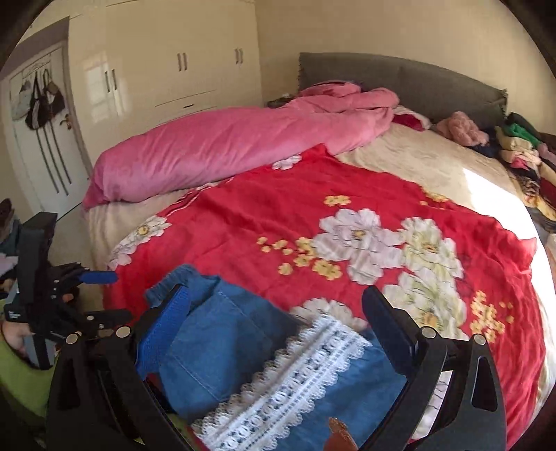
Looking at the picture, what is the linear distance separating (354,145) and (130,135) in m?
2.033

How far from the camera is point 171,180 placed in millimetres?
523

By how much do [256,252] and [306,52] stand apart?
8.073 feet

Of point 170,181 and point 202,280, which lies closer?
point 202,280

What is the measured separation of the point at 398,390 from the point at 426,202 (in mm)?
404

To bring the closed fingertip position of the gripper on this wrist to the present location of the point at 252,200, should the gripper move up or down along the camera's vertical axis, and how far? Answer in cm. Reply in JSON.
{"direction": "up", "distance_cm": 9.5}

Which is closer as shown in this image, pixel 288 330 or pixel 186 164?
pixel 288 330

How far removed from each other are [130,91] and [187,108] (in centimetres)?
71.4

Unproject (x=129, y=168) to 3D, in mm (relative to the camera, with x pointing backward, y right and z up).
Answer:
(-456, -393, 160)

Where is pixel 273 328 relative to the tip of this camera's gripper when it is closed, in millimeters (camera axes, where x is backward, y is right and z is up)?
(-107, -4, -84)

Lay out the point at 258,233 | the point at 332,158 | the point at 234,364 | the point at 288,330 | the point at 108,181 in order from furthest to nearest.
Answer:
the point at 332,158, the point at 108,181, the point at 258,233, the point at 288,330, the point at 234,364

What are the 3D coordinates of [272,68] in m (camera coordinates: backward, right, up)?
(-2.239, -0.048, 2.099)

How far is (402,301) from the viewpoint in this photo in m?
0.249

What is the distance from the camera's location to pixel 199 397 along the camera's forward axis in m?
0.167

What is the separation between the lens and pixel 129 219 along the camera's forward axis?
461mm

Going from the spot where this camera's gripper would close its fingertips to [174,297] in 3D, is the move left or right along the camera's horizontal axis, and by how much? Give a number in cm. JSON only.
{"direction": "left", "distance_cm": 5.2}

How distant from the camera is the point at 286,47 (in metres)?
1.909

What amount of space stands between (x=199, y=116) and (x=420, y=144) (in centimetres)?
107.0

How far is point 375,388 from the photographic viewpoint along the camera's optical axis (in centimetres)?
16.1

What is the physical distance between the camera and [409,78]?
124.6 cm

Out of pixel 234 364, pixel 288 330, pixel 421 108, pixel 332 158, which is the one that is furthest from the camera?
pixel 421 108

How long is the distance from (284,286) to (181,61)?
7.960 ft

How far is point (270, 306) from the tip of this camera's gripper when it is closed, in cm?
14.7

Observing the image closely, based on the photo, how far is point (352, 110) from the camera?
3.404 ft

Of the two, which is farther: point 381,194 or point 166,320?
point 381,194

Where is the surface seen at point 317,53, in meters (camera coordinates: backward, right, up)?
(-1.685, 0.441, 1.871)

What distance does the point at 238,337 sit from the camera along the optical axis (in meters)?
0.229
